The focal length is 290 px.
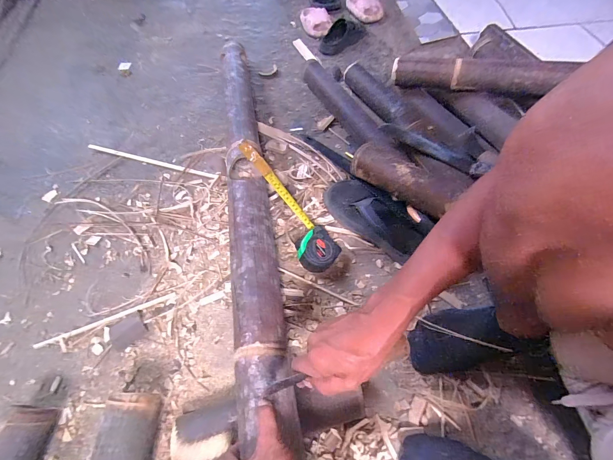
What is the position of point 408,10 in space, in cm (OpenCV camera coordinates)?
(36.7, -78.6, 105.6)

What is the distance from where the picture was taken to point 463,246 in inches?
12.28

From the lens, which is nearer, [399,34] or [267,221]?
[267,221]

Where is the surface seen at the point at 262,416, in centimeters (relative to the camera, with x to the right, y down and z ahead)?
(-5.3, 22.3, 35.2)

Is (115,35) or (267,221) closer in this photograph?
(267,221)

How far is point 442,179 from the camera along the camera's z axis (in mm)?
553

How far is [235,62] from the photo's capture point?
2.755 feet

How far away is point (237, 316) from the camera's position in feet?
1.50

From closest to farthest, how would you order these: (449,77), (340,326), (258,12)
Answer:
(340,326) → (449,77) → (258,12)

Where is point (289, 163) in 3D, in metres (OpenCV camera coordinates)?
(-0.045, -0.170, 0.756)

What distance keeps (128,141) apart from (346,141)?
58.6 centimetres

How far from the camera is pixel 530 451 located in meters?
0.44

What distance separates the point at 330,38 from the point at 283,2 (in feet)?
1.12

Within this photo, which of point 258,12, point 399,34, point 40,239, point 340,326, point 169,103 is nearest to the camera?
point 340,326

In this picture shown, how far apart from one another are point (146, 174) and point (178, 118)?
0.21 metres

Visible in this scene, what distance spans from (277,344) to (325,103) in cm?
67.4

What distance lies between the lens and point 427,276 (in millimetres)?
324

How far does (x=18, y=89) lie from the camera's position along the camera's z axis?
0.88 metres

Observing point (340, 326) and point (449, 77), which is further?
point (449, 77)

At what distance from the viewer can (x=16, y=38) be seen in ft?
3.27

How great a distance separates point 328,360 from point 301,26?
3.772ft

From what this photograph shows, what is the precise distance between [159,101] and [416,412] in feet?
3.29

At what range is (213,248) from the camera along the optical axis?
2.068 ft
